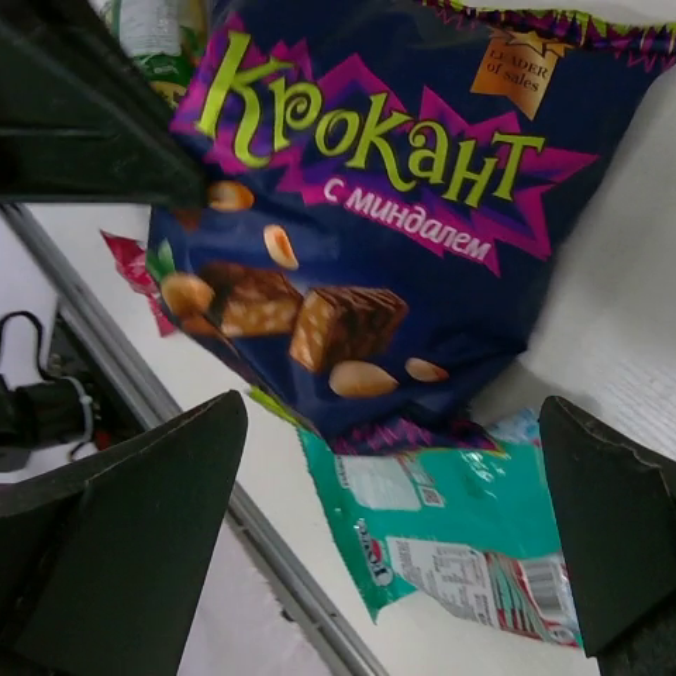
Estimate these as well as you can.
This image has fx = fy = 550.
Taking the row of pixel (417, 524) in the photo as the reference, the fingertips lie above it.
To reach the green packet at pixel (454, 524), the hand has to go right.
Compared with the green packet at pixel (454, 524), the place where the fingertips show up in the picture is higher.
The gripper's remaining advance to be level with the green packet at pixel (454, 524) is 0.023 m.
